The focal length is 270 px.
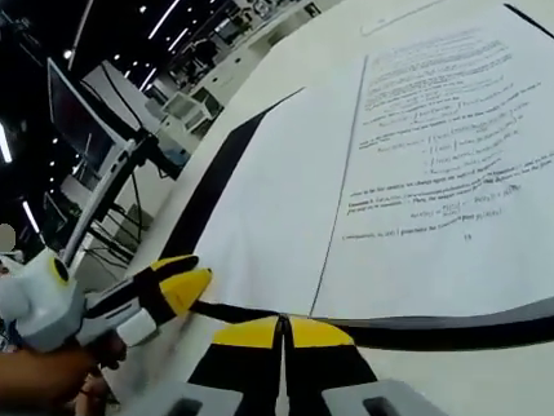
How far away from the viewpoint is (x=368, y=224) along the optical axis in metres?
0.137

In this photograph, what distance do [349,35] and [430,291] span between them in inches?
18.36

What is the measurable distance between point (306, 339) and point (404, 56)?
25.3cm

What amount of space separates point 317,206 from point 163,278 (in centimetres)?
17.0

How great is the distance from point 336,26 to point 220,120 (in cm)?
36.5

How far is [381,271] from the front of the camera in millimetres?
114

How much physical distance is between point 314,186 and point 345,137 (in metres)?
0.048

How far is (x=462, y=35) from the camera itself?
16.6 cm

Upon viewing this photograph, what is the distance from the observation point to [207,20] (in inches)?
183.15

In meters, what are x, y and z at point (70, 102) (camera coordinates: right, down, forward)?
(-0.408, -0.205, 0.393)

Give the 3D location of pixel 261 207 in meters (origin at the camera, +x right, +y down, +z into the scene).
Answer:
(-0.013, -0.001, 0.232)

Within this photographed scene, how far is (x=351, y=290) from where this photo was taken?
0.392ft

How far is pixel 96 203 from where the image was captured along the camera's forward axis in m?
0.393

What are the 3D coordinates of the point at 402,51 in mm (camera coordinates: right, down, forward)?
(127, -158, 221)

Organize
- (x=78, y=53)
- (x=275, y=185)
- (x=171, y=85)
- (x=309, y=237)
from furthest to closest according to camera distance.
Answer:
(x=171, y=85), (x=78, y=53), (x=275, y=185), (x=309, y=237)

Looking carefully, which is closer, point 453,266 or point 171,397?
point 171,397

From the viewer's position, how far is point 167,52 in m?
4.772

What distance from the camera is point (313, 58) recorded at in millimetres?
444

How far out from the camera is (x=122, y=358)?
0.595 ft

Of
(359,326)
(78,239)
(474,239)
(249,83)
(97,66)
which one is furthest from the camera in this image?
(97,66)

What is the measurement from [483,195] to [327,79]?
270 mm

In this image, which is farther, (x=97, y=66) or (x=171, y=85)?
(x=171, y=85)

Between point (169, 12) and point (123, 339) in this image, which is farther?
point (169, 12)
